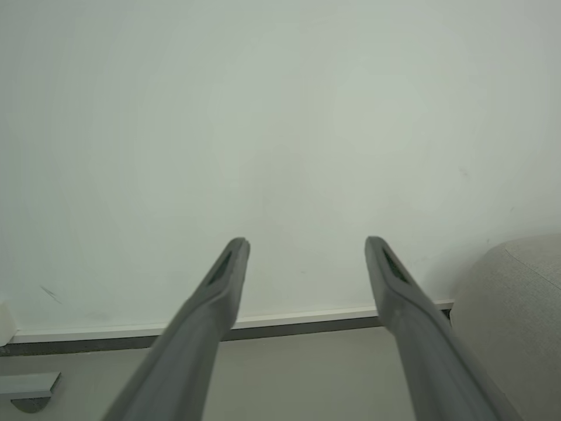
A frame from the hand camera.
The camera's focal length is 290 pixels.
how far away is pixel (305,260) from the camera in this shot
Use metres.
0.649 metres.
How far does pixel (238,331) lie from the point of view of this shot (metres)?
0.699 metres.
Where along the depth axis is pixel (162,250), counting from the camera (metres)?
0.603 metres.
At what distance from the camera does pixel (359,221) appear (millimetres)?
624 millimetres.
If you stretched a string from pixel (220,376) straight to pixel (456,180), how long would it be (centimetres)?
68.6 centimetres.
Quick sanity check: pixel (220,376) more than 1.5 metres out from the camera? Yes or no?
No.
